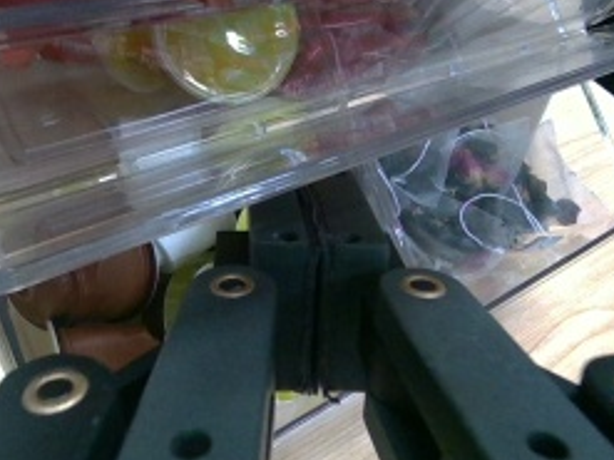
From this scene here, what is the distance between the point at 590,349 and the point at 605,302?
0.123 feet

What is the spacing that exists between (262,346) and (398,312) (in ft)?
0.07

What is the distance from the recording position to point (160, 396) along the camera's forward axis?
0.06m

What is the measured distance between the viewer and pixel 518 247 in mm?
253

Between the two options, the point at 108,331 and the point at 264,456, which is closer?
the point at 264,456

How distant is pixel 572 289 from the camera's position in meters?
0.33

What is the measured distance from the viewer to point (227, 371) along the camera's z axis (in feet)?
0.20

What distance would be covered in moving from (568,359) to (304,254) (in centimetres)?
25.9

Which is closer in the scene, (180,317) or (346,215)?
(180,317)

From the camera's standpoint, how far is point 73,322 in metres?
0.16

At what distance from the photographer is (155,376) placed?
0.197 ft

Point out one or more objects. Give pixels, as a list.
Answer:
- yellow-green capsule [232, 46]

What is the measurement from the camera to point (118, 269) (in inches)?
6.62

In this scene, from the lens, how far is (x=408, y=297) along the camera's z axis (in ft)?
0.25

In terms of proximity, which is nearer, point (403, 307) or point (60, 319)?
point (403, 307)

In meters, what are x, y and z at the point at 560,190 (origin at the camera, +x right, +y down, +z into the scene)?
(0.120, -0.019, 0.267)

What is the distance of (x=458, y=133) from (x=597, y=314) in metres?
0.15

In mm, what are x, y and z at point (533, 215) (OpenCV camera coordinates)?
(105, -7, 261)
